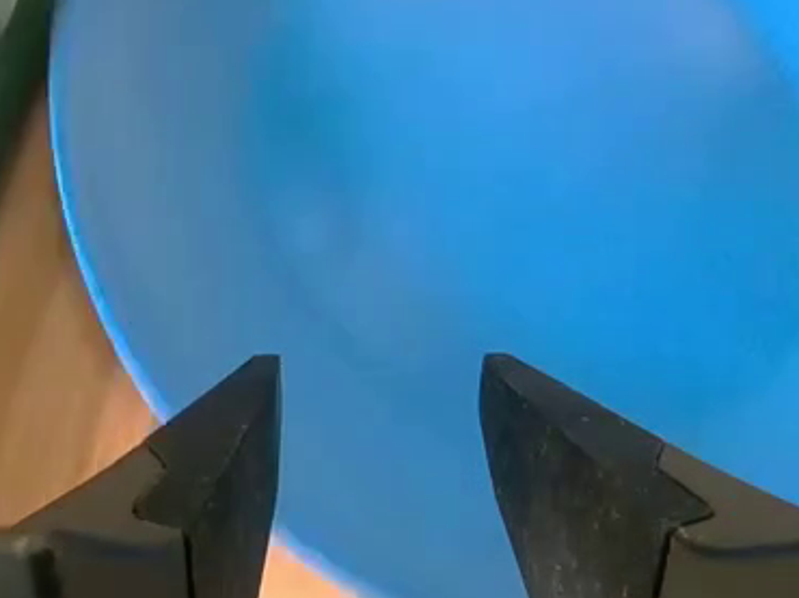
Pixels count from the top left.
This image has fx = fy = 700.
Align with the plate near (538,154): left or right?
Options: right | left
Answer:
right
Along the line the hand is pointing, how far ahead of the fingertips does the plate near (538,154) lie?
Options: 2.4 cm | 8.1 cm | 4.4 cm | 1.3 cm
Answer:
8.1 cm
